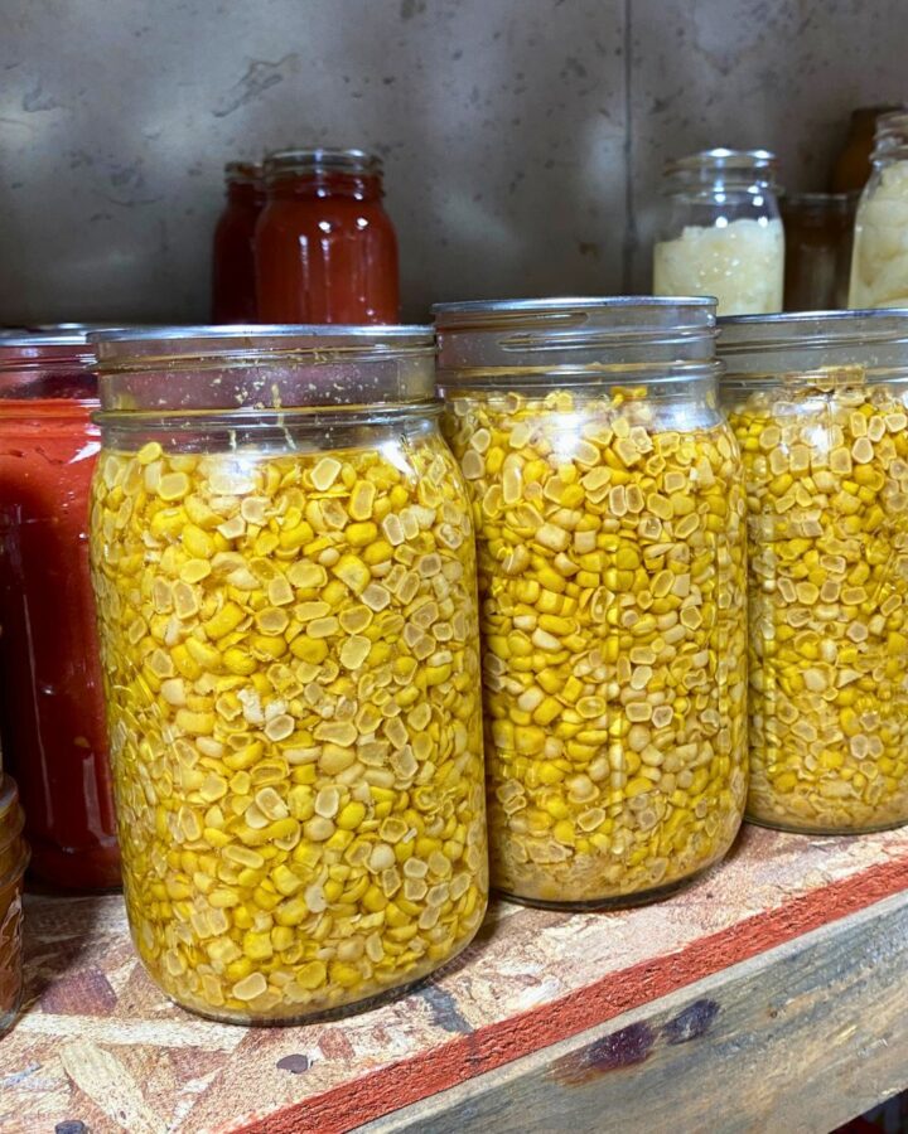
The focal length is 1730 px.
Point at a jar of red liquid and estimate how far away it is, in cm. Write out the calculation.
Location: (325, 241)
Opposite edges: (315, 150), (334, 321)
Apparent size = √((334 - 315)² + (321 - 150)²) = 172 px
Real size ≈ 11.3 cm
Depth = focal length × real size / apparent size = 1730 × 11.3 / 172 = 113.7 cm
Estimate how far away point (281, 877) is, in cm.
80.1
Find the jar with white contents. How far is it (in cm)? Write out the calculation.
Location: (723, 232)
Opposite edges: (718, 149), (728, 314)
Apparent size = √((728 - 718)² + (314 - 149)²) = 165 px
Real size ≈ 11.1 cm
Depth = focal length × real size / apparent size = 1730 × 11.1 / 165 = 116.4 cm
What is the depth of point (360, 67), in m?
1.241
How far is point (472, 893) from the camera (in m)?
0.862
